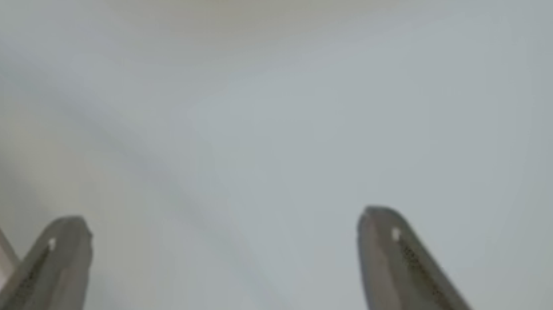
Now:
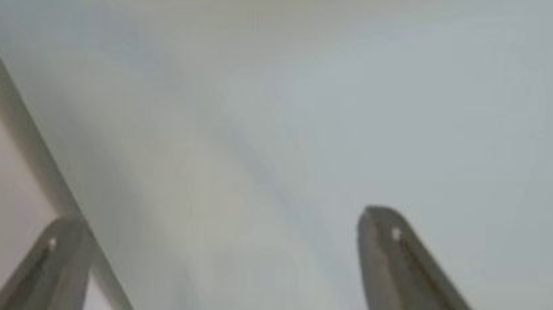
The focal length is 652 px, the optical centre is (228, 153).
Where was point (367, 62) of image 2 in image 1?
[278, 95]
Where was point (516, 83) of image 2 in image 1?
[421, 111]
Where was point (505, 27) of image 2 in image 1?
[405, 60]
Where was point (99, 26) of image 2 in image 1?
[16, 69]
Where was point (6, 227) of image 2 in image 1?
out of view
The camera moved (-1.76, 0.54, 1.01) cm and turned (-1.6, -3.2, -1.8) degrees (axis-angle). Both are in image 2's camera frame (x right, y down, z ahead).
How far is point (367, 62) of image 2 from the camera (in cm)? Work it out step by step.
Match in image 1: (278, 95)
Lens distortion: small
With the camera's turn undone = (278, 95) rotated by (1.6, 3.2, 1.8) degrees = (317, 78)
Parallax in x = 317 - 367 = -50 px
Pixels from centre = 317 - 228 = 89 px
Depth = (focal length * move right - pixels from centre * move ahead) / parallax = (652 * (-1.76) - 89 * 1.01) / (-50) = (-1147.52 - 89.89) / (-50) = -1237.41 / (-50) = 24.7 cm
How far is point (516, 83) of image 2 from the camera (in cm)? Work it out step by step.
Match in image 1: (421, 111)
Lens distortion: small
With the camera's turn undone = (421, 111) rotated by (1.6, 3.2, 1.8) degrees = (463, 99)
Parallax in x = 463 - 516 = -53 px
Pixels from centre = 463 - 228 = 235 px
Depth = (focal length * move right - pixels from centre * move ahead) / parallax = (652 * (-1.76) - 235 * 1.01) / (-53) = (-1147.52 - 237.35) / (-53) = -1384.87 / (-53) = 26.1 cm
